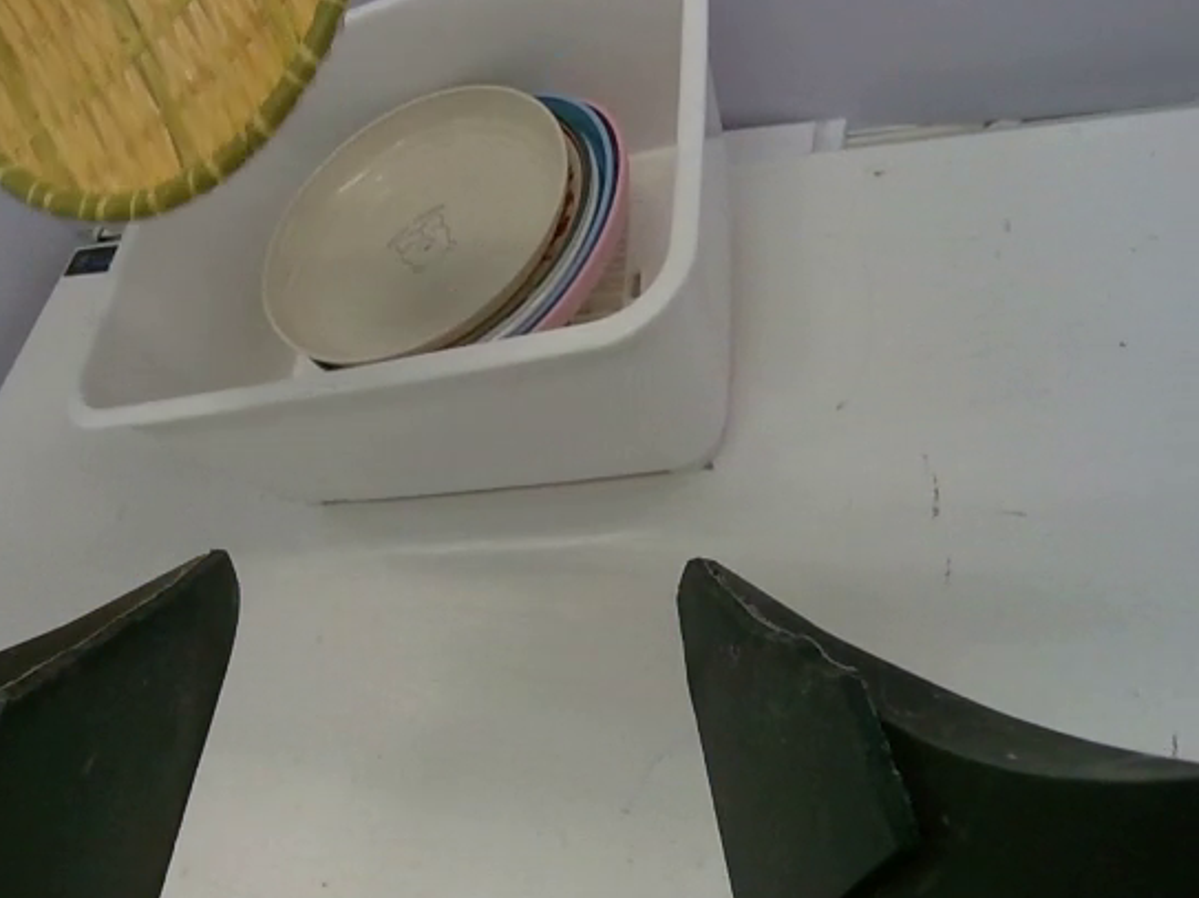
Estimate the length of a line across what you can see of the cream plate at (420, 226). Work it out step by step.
Actual span ≈ 19.1 cm
Edge pixels: (297, 350), (542, 105)
Span in pixels = √((542 − 297)² + (350 − 105)²) = 346 px
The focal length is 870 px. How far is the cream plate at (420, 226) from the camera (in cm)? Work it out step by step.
Distance from the camera = focal length × actual span ÷ span in pixels = 870 × 19.1 ÷ 346 = 48.0 cm
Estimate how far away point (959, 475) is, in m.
0.402
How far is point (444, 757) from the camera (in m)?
0.453
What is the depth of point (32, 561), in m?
0.690
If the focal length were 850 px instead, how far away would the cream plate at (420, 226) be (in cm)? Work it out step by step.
Distance from the camera = focal length × actual span ÷ span in pixels = 850 × 19.1 ÷ 346 = 46.9 cm
